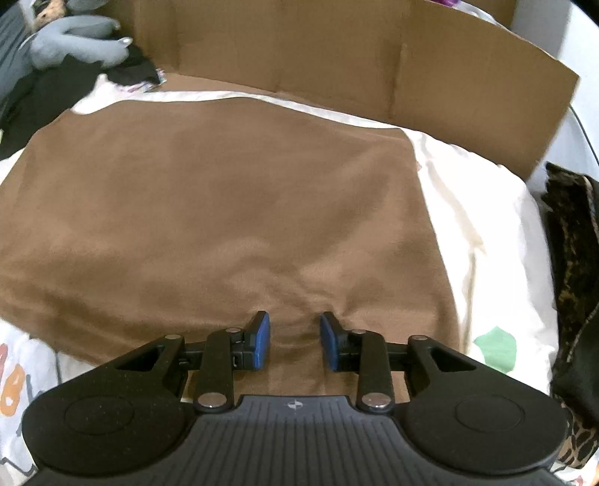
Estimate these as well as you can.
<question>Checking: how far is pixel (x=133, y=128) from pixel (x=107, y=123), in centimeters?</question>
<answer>Estimated: 5.8 centimeters.</answer>
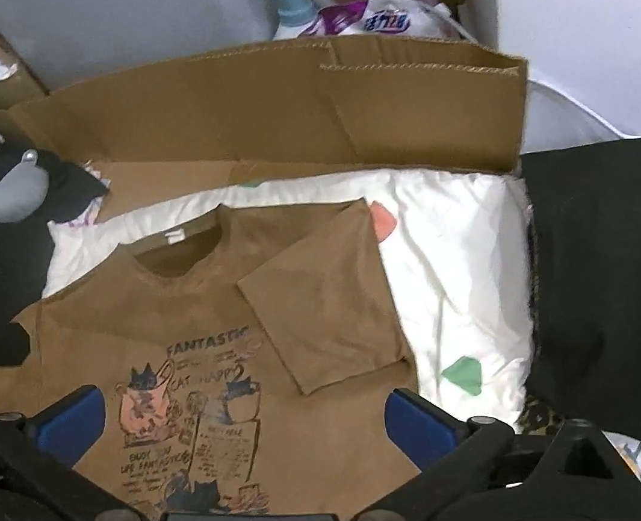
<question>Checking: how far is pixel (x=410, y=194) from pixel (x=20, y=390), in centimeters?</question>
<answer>Estimated: 67.3 centimeters.</answer>
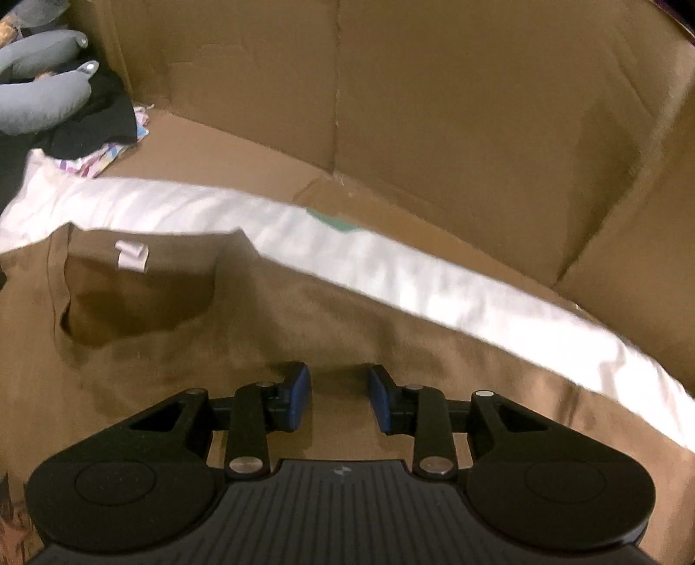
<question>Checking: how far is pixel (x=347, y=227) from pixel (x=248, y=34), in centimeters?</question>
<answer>Estimated: 21.7 centimeters.</answer>
